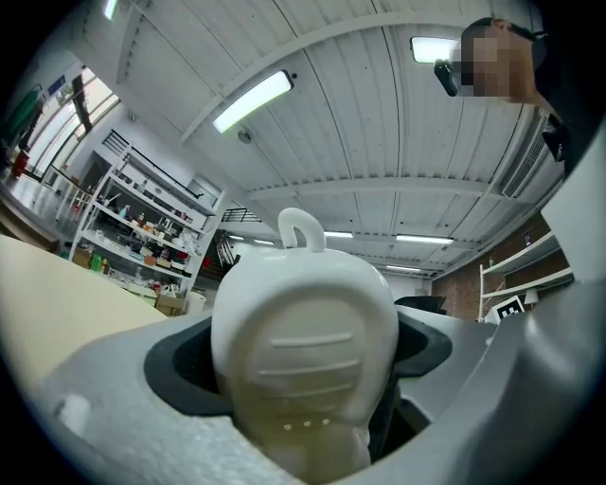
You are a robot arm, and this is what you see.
Of point 188,235 and point 236,194, which sits deeper in the scene?
=> Point 236,194
Depth of point 321,195 from the viewer? Round it. Write numbers in words.
=> Two hundred seventy-five centimetres
Please estimate how far point 188,235 lies from point 228,234. Round it. Write numbers in words.
=> Four hundred thirty-two centimetres
What's the z-distance of point 228,234 from the camera? Round it. Write numbers in words.
=> Six hundred five centimetres
If I'm looking through this camera, how far away is point 356,111? Round it. Write numbers in words.
=> One hundred eighteen centimetres
Figure out the depth difference between point 410,252 and the closer point 213,181
Round it. Write numbers in words.
=> One hundred twenty-eight centimetres
how far is point 410,252 from point 356,111 in real life
Round it. Write numbers in words.
=> Four hundred twenty-eight centimetres
